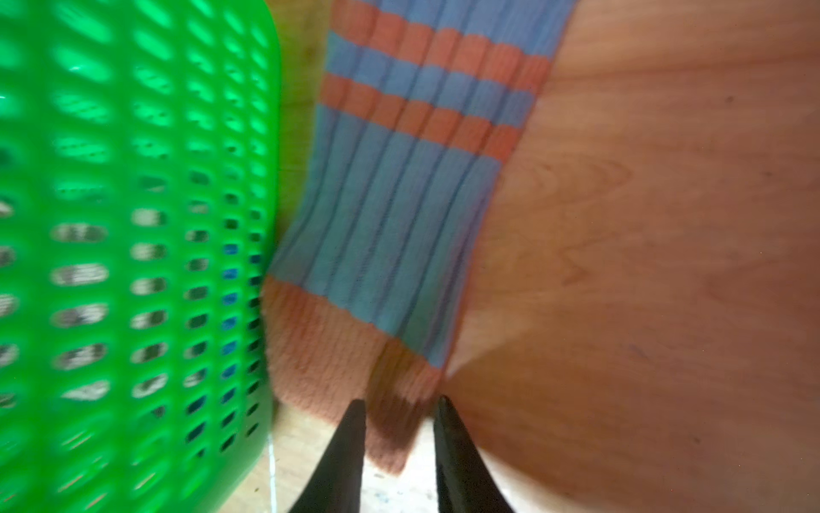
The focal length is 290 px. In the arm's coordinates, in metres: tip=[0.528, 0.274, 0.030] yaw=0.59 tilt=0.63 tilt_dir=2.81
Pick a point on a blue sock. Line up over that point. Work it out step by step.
Blue sock: pixel (399, 199)
Going straight down, the gripper lands at: (406, 411)
Gap right in the picture ≈ -0.002 m
Gap up in the picture ≈ 0.067 m
Picture right, in the arm's axes = (cos(yaw), sin(yaw)) = (cos(0.59), sin(0.59)) = (0.831, 0.556)
Picture up, in the arm's axes = (-sin(yaw), cos(yaw)) = (-0.556, 0.831)
Move = gap right × picture right + gap up × picture up = -0.002 × (0.831, 0.556) + 0.067 × (-0.556, 0.831) = (-0.039, 0.055) m
New position = tip + move = (0.528, 0.274) + (-0.039, 0.055) = (0.489, 0.329) m
Length of the move = √((-0.039)² + 0.055²) = 0.067 m
Already lined up (within 0.02 m)? 0.067 ≥ 0.02, so no
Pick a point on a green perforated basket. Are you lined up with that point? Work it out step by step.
Green perforated basket: pixel (133, 222)
Going straight down, the gripper lands at: (406, 411)
Gap right in the picture ≈ -0.048 m
Gap up in the picture ≈ 0.055 m
Picture right, in the arm's axes = (cos(yaw), sin(yaw)) = (cos(0.59), sin(0.59)) = (0.831, 0.556)
Picture up, in the arm's axes = (-sin(yaw), cos(yaw)) = (-0.556, 0.831)
Move = gap right × picture right + gap up × picture up = -0.048 × (0.831, 0.556) + 0.055 × (-0.556, 0.831) = (-0.070, 0.019) m
New position = tip + move = (0.528, 0.274) + (-0.070, 0.019) = (0.458, 0.293) m
Length of the move = √((-0.070)² + 0.019²) = 0.073 m
Lined up (within 0.02 m)? 0.073 ≥ 0.02, so no
